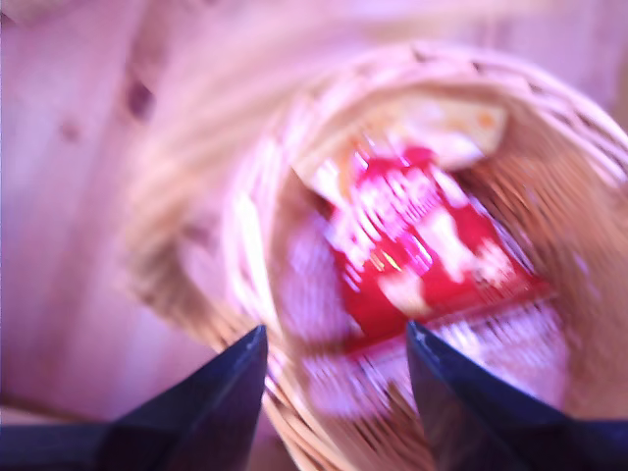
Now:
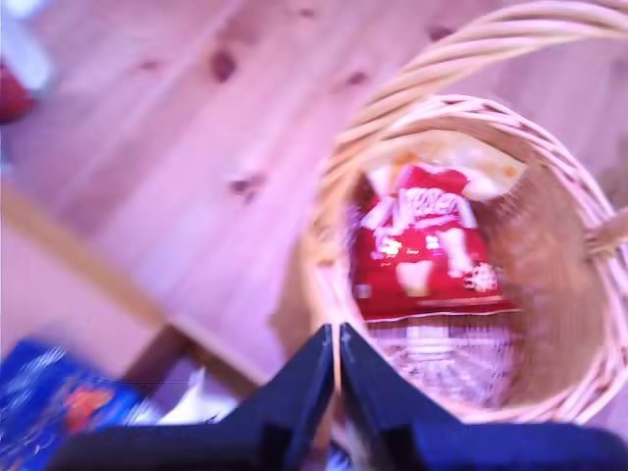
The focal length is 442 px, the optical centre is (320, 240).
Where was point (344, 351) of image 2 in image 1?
on the gripper
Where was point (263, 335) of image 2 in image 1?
hidden
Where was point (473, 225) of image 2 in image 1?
[464, 202]
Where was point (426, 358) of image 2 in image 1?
hidden
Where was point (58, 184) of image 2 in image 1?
[27, 297]
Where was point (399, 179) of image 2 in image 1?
[348, 178]
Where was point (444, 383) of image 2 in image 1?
hidden
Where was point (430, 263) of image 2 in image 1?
[420, 274]
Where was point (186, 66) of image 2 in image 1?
[104, 116]
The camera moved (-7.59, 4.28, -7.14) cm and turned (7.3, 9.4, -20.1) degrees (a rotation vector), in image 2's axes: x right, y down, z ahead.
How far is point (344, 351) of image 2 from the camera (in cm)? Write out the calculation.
Match in image 1: it moves with the camera, so can't triangulate
Estimated depth ≈ 11.0 cm
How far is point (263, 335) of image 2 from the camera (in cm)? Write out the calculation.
Match in image 1: hidden, so can't triangulate
Estimated depth ≈ 34.5 cm
